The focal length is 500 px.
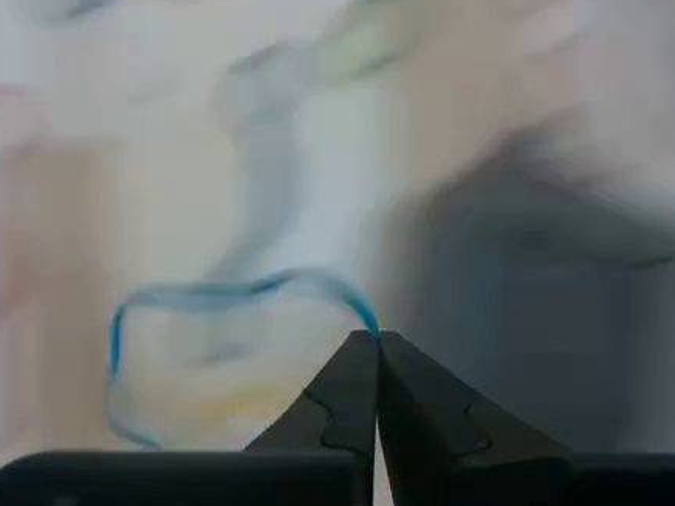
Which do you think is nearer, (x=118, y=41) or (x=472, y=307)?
(x=118, y=41)

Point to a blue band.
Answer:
(163, 330)

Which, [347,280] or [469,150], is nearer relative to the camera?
[347,280]

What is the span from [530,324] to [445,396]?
24.5 centimetres

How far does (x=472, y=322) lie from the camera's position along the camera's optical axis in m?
0.28

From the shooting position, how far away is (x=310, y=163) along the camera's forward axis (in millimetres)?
261

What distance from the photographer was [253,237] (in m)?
0.24

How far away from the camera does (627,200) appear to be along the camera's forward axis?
34.0 cm

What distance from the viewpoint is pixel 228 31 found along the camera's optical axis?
25.4cm

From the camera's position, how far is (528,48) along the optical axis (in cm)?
32.6

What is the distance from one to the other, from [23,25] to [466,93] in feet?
0.76

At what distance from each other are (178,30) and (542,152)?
8.80 inches

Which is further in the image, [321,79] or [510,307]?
[510,307]

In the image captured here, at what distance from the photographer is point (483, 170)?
301 millimetres

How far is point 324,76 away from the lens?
27.1 centimetres

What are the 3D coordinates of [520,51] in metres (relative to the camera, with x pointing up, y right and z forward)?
(0.127, 0.116, 0.323)

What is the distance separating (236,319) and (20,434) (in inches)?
3.90

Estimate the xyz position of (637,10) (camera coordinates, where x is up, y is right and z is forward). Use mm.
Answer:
(175, 216, 368)
